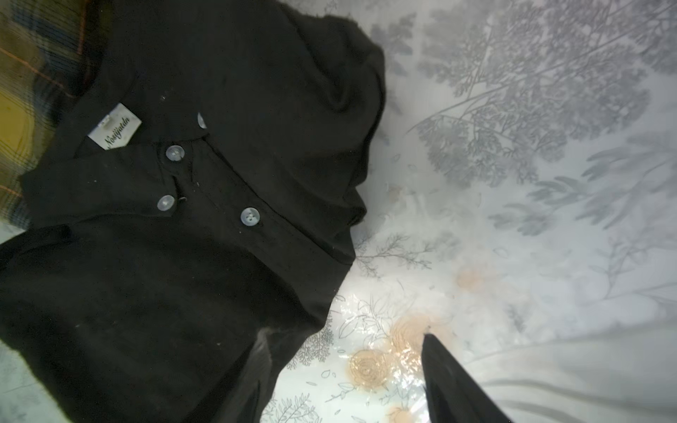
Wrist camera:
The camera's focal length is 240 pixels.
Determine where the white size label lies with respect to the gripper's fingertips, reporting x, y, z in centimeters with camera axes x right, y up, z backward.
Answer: [-15.6, 10.5, -6.8]
